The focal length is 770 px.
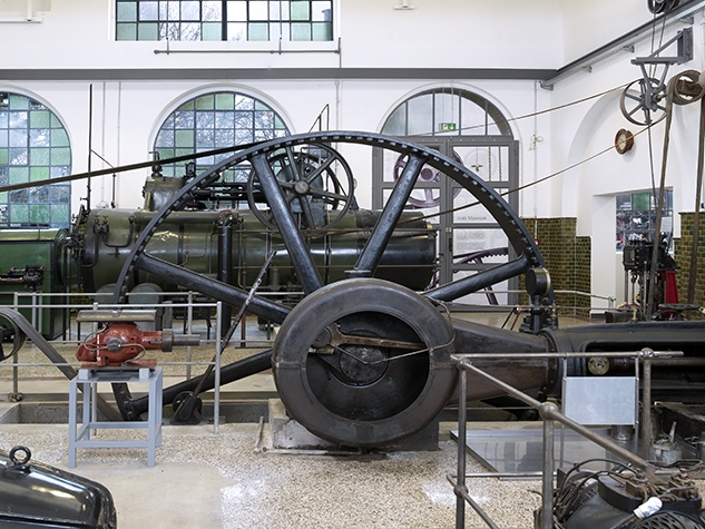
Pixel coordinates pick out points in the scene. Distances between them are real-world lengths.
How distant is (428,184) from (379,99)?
154 centimetres

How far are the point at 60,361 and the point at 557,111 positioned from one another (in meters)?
9.12

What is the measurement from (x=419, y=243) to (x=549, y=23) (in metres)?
5.51

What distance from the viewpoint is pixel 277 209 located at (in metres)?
4.65

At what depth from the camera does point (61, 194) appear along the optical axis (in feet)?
37.7

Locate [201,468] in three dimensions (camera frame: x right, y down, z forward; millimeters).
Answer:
(-831, 1112, 4129)

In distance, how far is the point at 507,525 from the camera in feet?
11.5

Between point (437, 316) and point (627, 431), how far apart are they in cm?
223

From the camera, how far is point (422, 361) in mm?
4296

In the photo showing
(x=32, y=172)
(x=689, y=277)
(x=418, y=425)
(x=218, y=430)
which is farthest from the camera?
(x=32, y=172)

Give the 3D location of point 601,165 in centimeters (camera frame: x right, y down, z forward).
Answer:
(338, -137, 1103)

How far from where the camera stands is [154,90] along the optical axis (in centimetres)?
1157

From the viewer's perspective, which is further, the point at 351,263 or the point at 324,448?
the point at 351,263

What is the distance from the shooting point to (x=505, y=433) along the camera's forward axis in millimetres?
5572

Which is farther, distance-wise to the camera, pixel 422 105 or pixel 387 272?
pixel 422 105

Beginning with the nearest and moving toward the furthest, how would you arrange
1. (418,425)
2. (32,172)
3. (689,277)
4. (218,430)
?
(418,425)
(218,430)
(689,277)
(32,172)

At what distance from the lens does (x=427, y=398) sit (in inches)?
161

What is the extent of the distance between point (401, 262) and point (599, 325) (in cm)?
403

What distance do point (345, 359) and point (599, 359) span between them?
1401mm

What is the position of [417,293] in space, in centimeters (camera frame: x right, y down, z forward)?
(33, 15, 410)

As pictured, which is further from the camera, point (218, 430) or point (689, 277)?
point (689, 277)

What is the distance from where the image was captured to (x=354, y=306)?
4022 mm

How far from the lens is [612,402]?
12.4 ft
